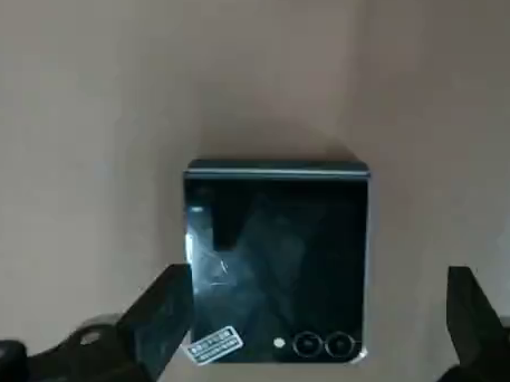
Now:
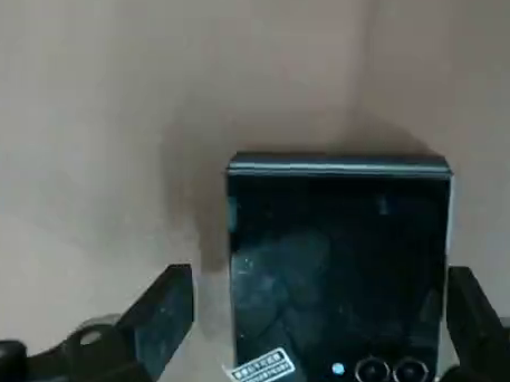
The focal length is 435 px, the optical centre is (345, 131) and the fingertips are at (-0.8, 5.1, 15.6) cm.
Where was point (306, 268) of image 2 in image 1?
[252, 259]
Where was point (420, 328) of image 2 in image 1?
[347, 308]
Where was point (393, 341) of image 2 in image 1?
[325, 318]
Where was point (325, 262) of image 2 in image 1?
[269, 253]
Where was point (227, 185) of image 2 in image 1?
[184, 188]
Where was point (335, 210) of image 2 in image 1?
[275, 209]
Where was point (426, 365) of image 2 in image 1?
[353, 338]
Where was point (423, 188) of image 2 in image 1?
[345, 189]
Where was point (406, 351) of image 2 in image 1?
[336, 326]
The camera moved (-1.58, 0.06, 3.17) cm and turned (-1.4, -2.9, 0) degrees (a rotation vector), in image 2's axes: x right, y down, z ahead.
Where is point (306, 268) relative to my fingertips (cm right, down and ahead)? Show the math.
Match in image 1: (252, 259)
Lens distortion: small
With the camera's turn undone = (252, 259) rotated by (1.4, 2.9, 0) degrees = (275, 246)
Shift in x = 275 - 306 = -31 px
Pixels from centre = 275 - 345 = -70 px
Depth = (focal length × move right - pixels from centre × move ahead) / shift = (435 × (-1.58) - (-70) × 3.17) / (-31) = (-687.3 - (-221.9)) / (-31) = -465.4 / (-31) = 15.0 cm
Right of the camera = (x - centre x) × depth / focal length = (306 - 345) × 15.0 / 435 = -1.3 cm
Down from the camera = (y - centre y) × depth / focal length = (268 - 131) × 15.0 / 435 = 4.7 cm
From the fingertips = (right, down, depth) - fingertips = (-1.3, 4.7, 15.0) - (-0.8, 5.1, 15.6) = (-0.5, -0.4, -0.6) cm
Would the fingertips close on that exact spot? yes
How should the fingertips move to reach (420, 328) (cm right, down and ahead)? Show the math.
Match in image 1: (347, 308)
Lens distortion: small
With the camera's turn undone = (347, 308) rotated by (1.4, 2.9, 0) degrees = (369, 296)
Shift in x = 369 - 420 = -51 px
Pixels from centre = 369 - 345 = 24 px
Depth = (focal length × move right - pixels from centre × move ahead) / shift = (435 × (-1.58) - 24 × 3.17) / (-51) = (-687.3 - 76.08) / (-51) = -763.38 / (-51) = 15.0 cm
Right of the camera = (x - centre x) × depth / focal length = (420 - 345) × 15.0 / 435 = 2.6 cm
Down from the camera = (y - centre y) × depth / focal length = (328 - 131) × 15.0 / 435 = 6.8 cm
From the fingertips = (right, down, depth) - fingertips = (2.6, 6.8, 15.0) - (-0.8, 5.1, 15.6) = (3.4, 1.7, -0.6) cm
Would the fingertips close on that exact spot? maybe
